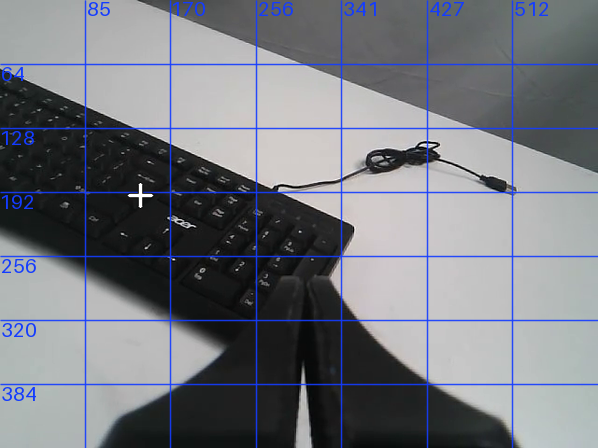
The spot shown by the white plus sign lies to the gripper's left.
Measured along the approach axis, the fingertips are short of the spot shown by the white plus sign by 22.9 centimetres.
